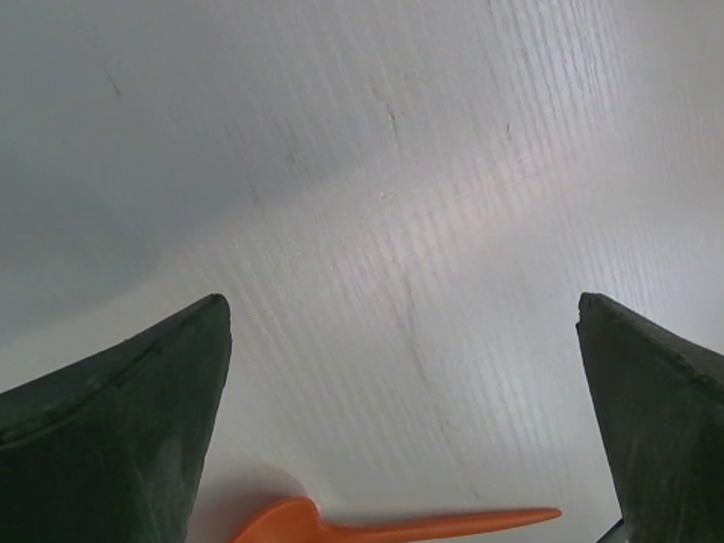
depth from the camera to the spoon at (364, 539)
226 millimetres.
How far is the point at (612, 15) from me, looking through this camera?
205 millimetres.
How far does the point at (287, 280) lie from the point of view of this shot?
185 millimetres.
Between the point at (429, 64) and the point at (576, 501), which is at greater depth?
The point at (576, 501).
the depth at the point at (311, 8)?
160 millimetres.
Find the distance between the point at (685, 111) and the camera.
238 millimetres.
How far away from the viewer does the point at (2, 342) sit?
157 millimetres.
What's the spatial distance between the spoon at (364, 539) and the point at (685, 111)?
218 millimetres.
